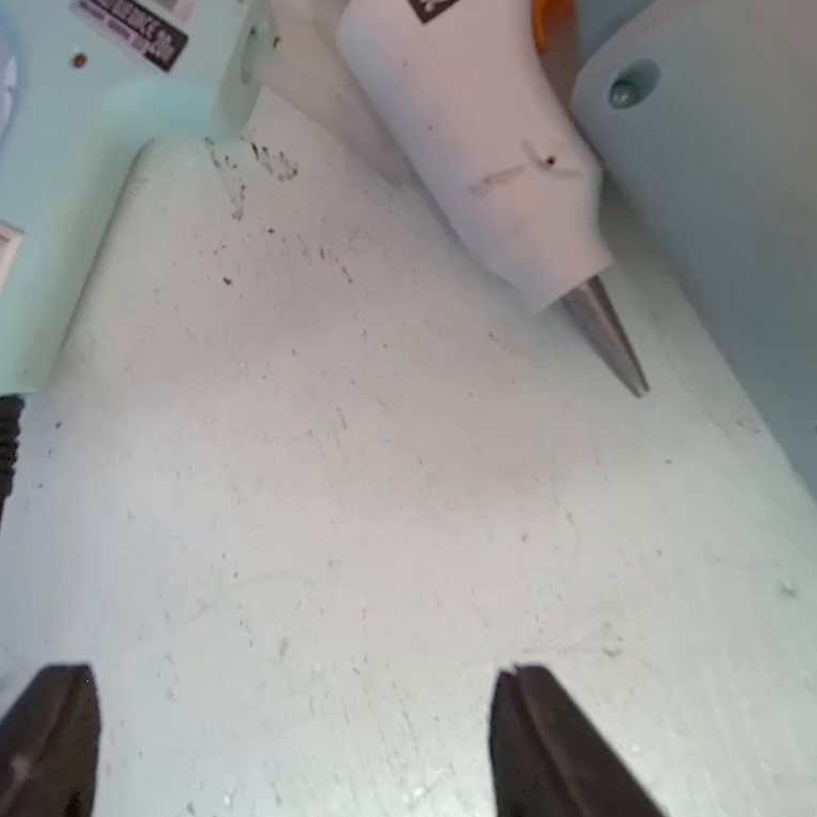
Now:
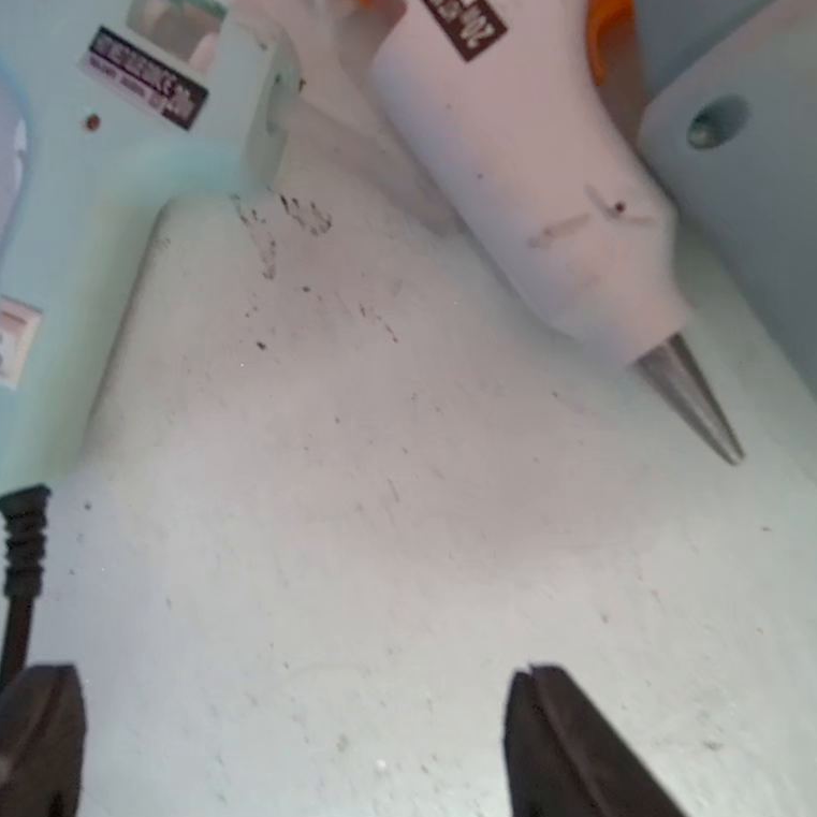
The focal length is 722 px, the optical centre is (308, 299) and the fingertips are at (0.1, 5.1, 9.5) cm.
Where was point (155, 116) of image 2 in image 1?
[137, 57]
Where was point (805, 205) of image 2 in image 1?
[703, 160]
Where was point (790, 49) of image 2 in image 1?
[695, 21]
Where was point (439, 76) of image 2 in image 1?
[398, 35]
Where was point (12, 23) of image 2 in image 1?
out of view
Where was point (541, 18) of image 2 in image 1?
out of view
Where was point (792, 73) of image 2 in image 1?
[697, 42]
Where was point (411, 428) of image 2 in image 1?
[361, 362]
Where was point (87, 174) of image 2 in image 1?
[72, 108]
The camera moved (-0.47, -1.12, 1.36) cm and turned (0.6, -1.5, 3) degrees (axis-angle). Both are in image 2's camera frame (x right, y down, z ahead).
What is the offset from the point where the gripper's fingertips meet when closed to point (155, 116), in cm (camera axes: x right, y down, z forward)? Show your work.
In image 1: (137, 57)
Lens distortion: small, but non-square pixels can throw off triangulation
Depth: about 14.7 cm
Right of the camera: about -3.1 cm
Down from the camera: about -3.5 cm
From the fingertips = (right, down, depth) - fingertips = (-3.1, -3.5, 14.7) - (0.1, 5.1, 9.5) = (-3.2, -8.6, 5.2) cm
Between the fingers? no
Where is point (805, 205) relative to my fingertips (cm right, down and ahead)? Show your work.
In image 1: (703, 160)
Lens distortion: small
Corrected for the turn = (703, 160) rotated by (-0.6, 1.5, -3) degrees = (719, 145)
Parallax in x = 719 - 805 = -86 px
Pixels from centre = 719 - 308 = 411 px
Depth = (focal length * move right - pixels from centre * move ahead) / parallax = (722 * (-0.47) - 411 * 1.36) / (-86) = (-339.34 - 558.96) / (-86) = -898.3 / (-86) = 10.4 cm
Right of the camera = (x - centre x) * depth / focal length = (805 - 308) * 10.4 / 722 = 7.2 cm
Down from the camera = (y - centre y) * depth / focal length = (205 - 299) * 10.4 / 722 = -1.4 cm
From the fingertips = (right, down, depth) - fingertips = (7.2, -1.4, 10.4) - (0.1, 5.1, 9.5) = (7.1, -6.5, 0.9) cm
Between the fingers? no
